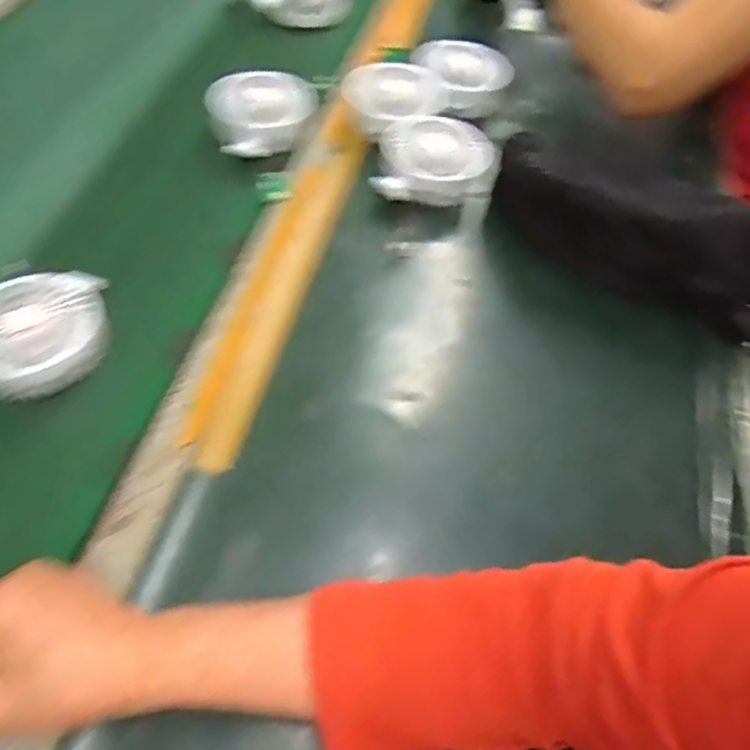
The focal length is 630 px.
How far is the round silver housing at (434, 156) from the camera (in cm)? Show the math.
Edge pixels: (370, 178), (495, 177)
True size ≈ 11.6 cm
Apparent size = √((495 - 370)² + (178 - 177)²) = 125 px
Distance from the camera = focal length × true size / apparent size = 630 × 11.6 / 125 = 58.5 cm
